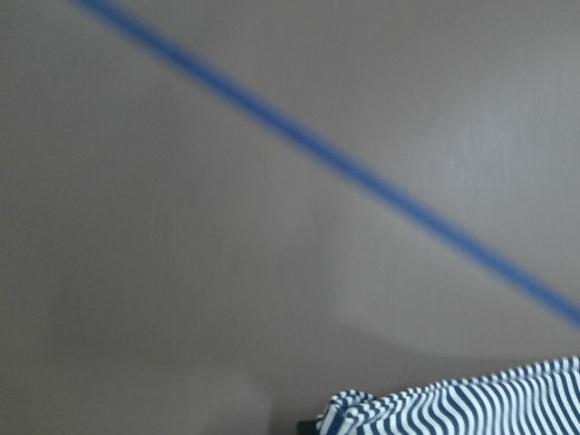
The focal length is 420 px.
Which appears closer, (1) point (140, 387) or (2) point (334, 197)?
(1) point (140, 387)

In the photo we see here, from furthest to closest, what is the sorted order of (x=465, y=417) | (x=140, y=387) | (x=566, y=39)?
(x=566, y=39), (x=465, y=417), (x=140, y=387)

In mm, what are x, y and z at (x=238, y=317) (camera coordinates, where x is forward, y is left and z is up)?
(198, 24, -46)

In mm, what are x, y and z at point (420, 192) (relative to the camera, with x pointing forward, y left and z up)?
(228, -70, 15)

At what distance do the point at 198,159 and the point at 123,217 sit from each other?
0.148 feet

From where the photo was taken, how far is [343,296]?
0.208 meters

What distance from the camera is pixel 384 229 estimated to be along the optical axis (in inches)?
8.64

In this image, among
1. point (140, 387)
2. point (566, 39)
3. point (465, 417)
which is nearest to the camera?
point (140, 387)

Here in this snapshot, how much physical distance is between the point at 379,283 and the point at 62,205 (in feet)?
0.510

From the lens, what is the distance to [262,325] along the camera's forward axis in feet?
0.652

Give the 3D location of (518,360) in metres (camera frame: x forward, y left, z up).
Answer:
(0.220, -0.120, -0.073)

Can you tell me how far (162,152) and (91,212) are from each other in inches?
1.69

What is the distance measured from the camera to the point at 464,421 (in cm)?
20.4

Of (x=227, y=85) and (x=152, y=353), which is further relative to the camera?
(x=227, y=85)

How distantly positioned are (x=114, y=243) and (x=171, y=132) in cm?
6.0

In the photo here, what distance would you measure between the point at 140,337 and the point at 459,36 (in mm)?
244

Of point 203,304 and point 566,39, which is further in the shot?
point 566,39

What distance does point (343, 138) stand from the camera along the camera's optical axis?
226mm

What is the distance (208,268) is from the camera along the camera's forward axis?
20.0 cm

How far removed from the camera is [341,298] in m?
0.208

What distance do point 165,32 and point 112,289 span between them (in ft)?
0.435

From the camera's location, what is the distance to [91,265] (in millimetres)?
190

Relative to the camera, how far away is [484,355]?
217 millimetres
